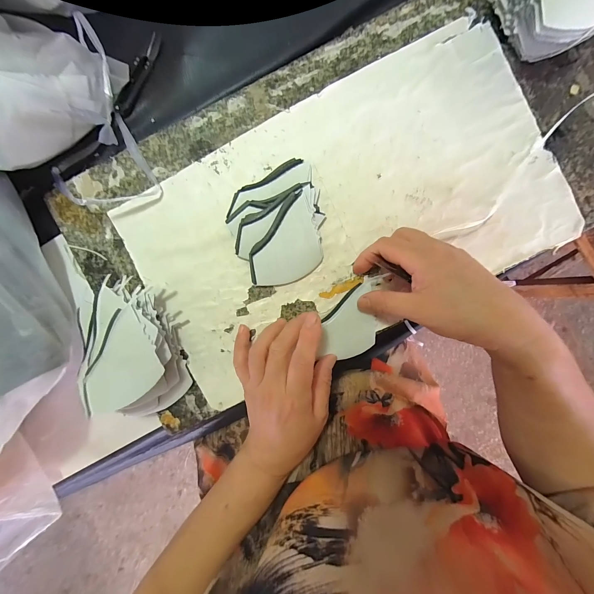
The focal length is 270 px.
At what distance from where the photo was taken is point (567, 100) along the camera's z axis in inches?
11.07

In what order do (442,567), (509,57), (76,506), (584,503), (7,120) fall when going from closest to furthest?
(442,567), (584,503), (7,120), (509,57), (76,506)

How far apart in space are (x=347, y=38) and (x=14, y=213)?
0.392 m

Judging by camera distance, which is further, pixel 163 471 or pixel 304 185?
pixel 163 471

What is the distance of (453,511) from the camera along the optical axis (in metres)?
0.213

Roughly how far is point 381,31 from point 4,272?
445mm

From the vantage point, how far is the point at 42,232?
31.0 cm

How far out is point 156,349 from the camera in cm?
25.4

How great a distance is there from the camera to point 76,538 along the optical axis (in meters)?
1.086

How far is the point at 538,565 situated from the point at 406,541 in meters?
0.084

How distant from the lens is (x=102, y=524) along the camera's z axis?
1.085 meters

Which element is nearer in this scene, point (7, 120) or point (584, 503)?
point (584, 503)

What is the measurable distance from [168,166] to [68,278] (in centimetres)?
18.4

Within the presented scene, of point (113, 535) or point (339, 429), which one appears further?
point (113, 535)

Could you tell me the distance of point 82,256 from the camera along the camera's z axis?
294 millimetres

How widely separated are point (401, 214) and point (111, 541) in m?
1.583

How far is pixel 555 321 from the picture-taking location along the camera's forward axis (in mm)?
1024

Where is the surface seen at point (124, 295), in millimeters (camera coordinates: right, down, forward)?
(-167, -1, 262)

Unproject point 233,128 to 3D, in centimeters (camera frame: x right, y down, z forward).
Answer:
(-6.7, -17.8, 28.8)

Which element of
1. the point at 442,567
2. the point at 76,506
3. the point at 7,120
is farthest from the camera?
the point at 76,506

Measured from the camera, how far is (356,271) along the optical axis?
28.2cm

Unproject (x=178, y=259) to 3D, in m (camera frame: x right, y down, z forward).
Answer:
(-0.128, -0.040, 0.293)

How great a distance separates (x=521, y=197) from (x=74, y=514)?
1666 millimetres
